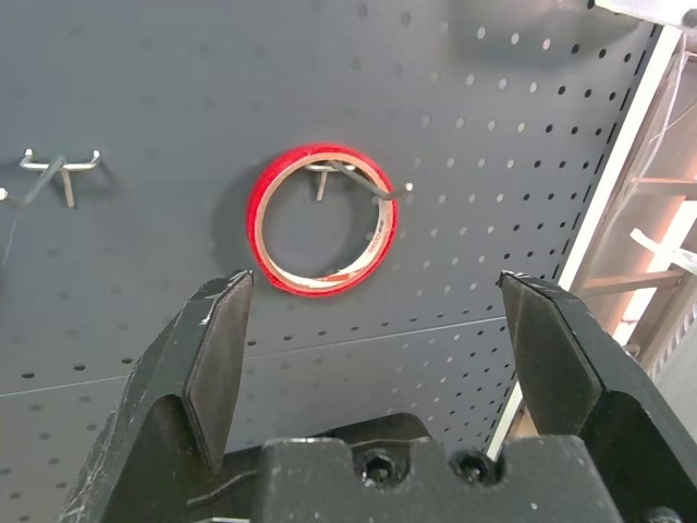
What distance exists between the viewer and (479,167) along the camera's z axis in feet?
0.866

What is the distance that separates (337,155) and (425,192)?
0.067m

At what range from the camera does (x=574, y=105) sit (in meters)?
0.267

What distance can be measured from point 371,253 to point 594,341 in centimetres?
16.7

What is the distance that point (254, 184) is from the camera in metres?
0.219

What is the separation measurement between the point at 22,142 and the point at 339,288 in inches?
6.33

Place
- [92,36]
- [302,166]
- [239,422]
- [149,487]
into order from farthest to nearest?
[239,422] > [302,166] > [92,36] > [149,487]

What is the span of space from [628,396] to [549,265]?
277 millimetres

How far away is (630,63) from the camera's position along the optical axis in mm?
268

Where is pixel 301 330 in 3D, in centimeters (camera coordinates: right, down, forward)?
(-2.7, 4.5, 27.3)

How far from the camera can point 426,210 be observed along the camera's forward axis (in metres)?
0.265

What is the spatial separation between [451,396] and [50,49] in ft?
1.127

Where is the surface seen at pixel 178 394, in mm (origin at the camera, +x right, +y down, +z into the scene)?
(-29, 24, 75)

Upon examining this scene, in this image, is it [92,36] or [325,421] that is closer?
[92,36]

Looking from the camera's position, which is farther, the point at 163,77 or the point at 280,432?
the point at 280,432

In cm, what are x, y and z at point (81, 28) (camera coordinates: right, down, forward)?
(-10.2, -8.9, 16.7)

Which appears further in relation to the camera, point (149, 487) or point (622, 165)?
point (622, 165)

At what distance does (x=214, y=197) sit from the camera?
214 millimetres

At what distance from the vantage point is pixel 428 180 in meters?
0.255

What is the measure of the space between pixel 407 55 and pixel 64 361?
9.33 inches

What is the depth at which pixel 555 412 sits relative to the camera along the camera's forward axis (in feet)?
0.303

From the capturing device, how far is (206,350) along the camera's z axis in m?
0.087

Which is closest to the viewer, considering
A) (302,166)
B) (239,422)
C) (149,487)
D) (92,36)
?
(149,487)
